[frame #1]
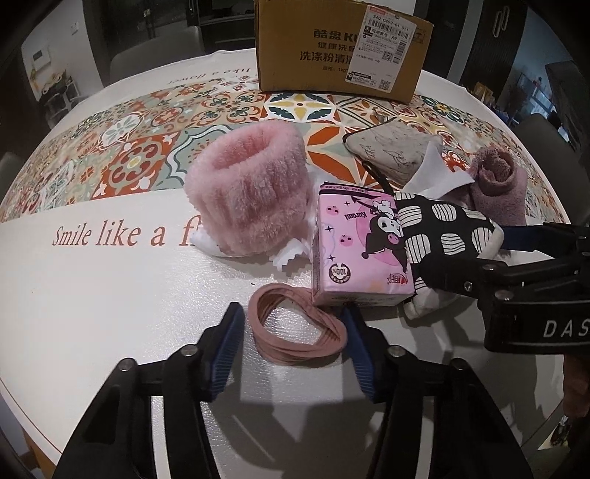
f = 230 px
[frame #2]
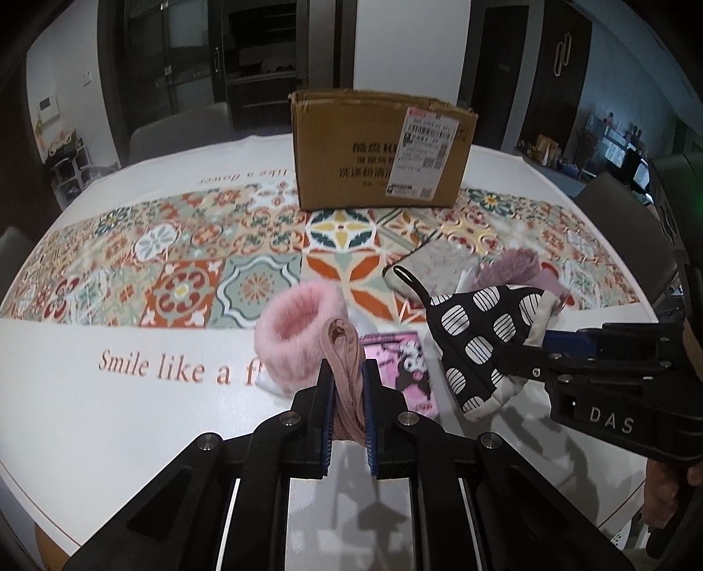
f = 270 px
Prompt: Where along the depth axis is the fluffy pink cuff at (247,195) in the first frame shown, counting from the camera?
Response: 98 millimetres.

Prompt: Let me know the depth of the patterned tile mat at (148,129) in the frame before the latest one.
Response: 221 millimetres.

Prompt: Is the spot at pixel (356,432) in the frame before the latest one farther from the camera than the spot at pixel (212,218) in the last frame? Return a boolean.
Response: False

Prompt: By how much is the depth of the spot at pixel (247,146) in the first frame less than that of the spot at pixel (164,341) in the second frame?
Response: 95 millimetres.

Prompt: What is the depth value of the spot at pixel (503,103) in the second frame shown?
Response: 1964 millimetres.

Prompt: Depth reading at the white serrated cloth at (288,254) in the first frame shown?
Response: 125 millimetres.

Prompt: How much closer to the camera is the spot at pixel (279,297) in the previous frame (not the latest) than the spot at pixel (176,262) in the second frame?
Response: 162 millimetres.

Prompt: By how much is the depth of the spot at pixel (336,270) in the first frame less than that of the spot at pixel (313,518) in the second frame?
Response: 32 millimetres.

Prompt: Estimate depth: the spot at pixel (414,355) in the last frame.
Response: 192 millimetres.

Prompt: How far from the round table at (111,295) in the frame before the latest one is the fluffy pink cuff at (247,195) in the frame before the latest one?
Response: 126 millimetres.

